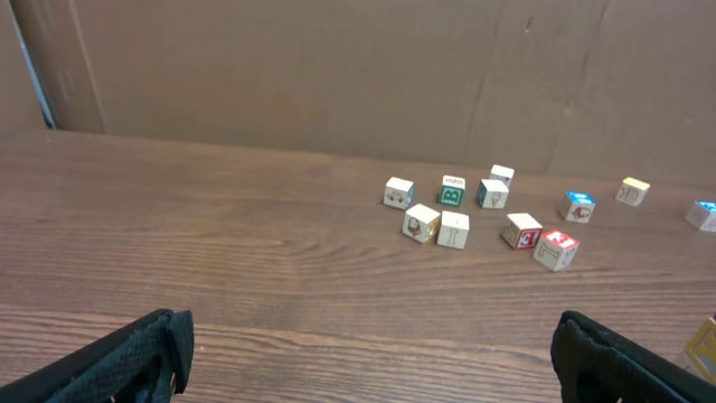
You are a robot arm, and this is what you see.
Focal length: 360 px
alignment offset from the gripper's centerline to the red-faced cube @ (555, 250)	right: 21.1 centimetres / down: 14.5 centimetres
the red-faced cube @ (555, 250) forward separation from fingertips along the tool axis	25.7 centimetres
